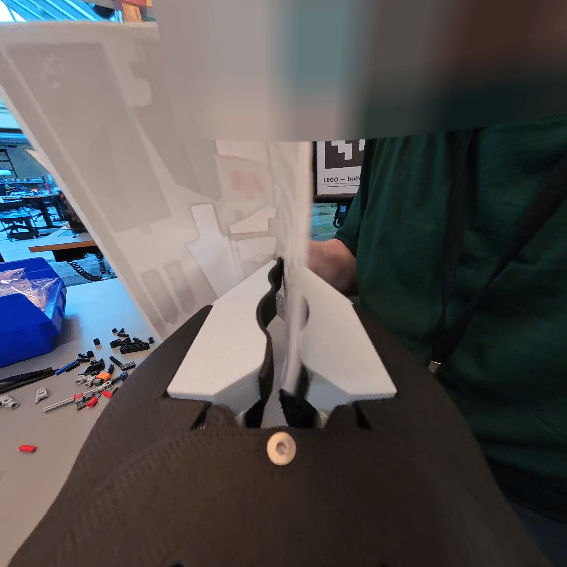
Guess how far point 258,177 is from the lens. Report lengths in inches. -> 5.9 inches
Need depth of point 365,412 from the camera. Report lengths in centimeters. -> 5.9 centimeters
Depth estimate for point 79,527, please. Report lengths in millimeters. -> 40 millimeters
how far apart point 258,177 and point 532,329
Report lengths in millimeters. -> 231 millimeters
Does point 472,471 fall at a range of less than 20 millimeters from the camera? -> No
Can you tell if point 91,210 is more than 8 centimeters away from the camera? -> Yes
